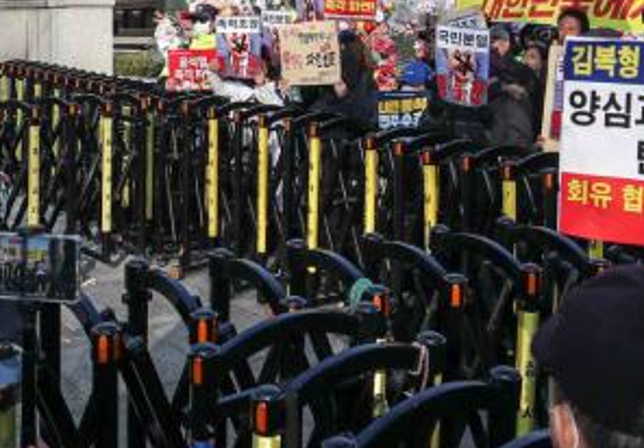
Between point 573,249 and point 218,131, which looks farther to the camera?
point 218,131

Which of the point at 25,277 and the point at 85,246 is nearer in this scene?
the point at 25,277

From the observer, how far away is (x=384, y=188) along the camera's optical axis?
7.23 meters

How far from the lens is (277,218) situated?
780 centimetres

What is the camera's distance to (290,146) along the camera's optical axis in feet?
23.9

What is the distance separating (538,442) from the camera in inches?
91.2

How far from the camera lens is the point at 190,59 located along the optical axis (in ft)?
36.3

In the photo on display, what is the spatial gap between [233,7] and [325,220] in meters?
6.30

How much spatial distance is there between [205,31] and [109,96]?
368cm

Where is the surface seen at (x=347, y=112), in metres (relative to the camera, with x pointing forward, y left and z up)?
(9.22, -0.22, 0.97)

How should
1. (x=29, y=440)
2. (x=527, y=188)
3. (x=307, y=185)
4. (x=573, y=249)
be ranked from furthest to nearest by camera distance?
(x=307, y=185) → (x=527, y=188) → (x=573, y=249) → (x=29, y=440)

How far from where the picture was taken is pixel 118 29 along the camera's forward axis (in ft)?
66.4

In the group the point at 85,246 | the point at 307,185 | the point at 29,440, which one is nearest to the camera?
the point at 29,440

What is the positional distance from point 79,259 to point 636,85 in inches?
88.2

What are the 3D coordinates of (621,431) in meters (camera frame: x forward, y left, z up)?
(1.58, -0.43, -0.30)

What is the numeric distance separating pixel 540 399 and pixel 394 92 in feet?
27.9

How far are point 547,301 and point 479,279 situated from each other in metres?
0.70

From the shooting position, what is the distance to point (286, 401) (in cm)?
252

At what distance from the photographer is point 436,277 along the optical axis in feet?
12.3

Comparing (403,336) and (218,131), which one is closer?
(403,336)

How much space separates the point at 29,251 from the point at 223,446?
1.22 meters

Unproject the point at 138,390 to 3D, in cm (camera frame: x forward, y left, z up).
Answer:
(296, 51, -46)

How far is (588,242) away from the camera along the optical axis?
18.8ft
